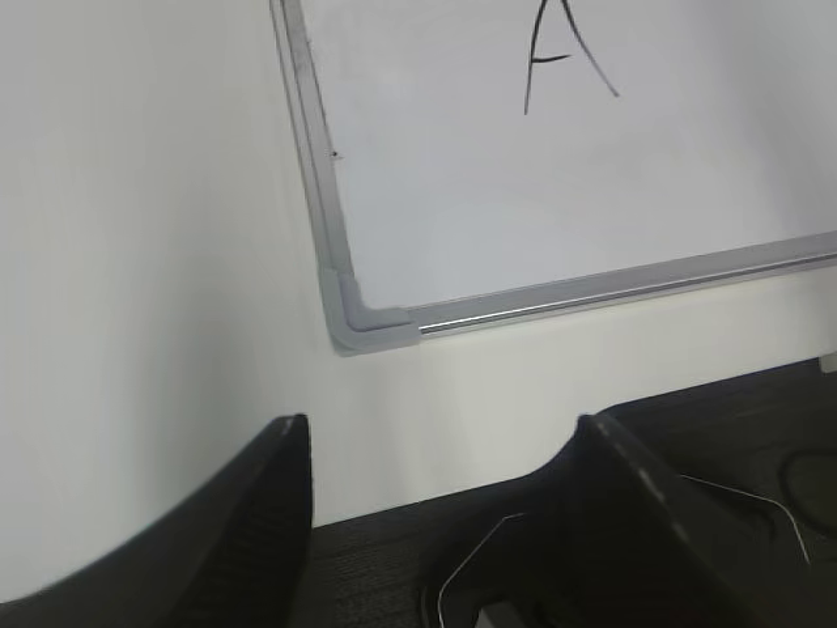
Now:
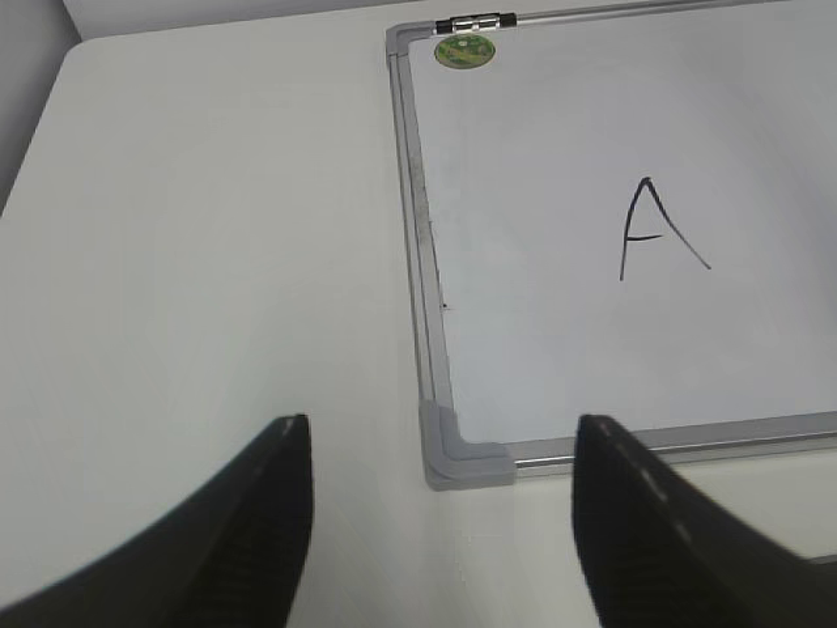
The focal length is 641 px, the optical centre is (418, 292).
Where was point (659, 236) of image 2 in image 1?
[567, 56]
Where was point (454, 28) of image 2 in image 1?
out of view
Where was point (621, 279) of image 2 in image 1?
[526, 112]
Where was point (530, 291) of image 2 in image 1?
[429, 131]
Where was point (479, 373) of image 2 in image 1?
[378, 233]
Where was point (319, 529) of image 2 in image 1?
[226, 411]
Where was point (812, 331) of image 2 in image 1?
[708, 165]
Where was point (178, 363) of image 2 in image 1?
[30, 240]
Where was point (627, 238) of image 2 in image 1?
[532, 60]
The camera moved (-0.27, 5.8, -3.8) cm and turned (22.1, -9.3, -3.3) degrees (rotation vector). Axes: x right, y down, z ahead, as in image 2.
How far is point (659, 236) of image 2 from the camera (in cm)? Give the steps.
Same point in image 1: (567, 56)
Lens distortion: small
With the camera's turn undone = (567, 56) rotated by (-22.1, 9.3, 3.3) degrees = (676, 320)
Disparity in y = 320 - 236 = 84 px
Pixels from centre = 320 - 292 = 28 px
Depth = (focal length · move down - pixels from centre · move ahead) / disparity = (641 · 5.8 - 28 · (-3.8)) / 84 = (3717.8 - (-106.4)) / 84 = 3824.2 / 84 = 45.5 cm
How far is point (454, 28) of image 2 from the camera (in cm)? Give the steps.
Same point in image 1: out of view, so can't triangulate
Depth ≈ 62.0 cm
